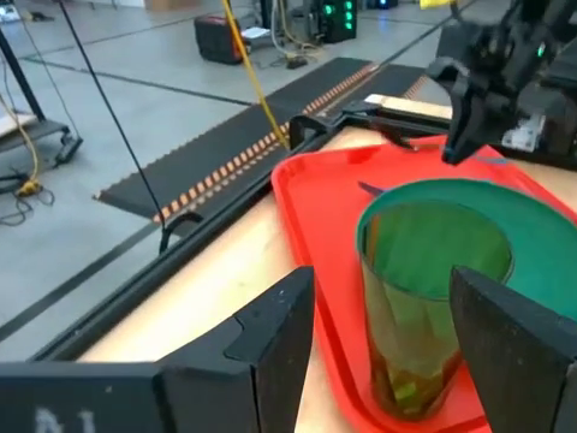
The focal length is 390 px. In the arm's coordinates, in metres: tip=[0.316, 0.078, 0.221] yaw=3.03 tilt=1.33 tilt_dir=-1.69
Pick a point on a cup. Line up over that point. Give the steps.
Cup: at (421, 236)
Going straight down, the gripper lands: below the image
Error right in the image ≈ 0.044 m
Error up in the image ≈ 0.142 m
Image right, in the arm's axes = (cos(yaw), sin(yaw)) = (cos(3.03), sin(3.03)) = (-0.994, 0.111)
Image up, in the arm's axes = (-sin(yaw), cos(yaw)) = (-0.111, -0.994)
Move = error right · image right + error up · image up = 0.044 · (-0.994, 0.111) + 0.142 · (-0.111, -0.994) = (-0.059, -0.136) m
Target = tip + move = (0.316, 0.078) + (-0.059, -0.136) = (0.257, -0.058) m
Length of the move = √((-0.059)² + (-0.136)²) = 0.148 m
Already lined up (within 0.02 m)? 0.148 ≥ 0.02, so no
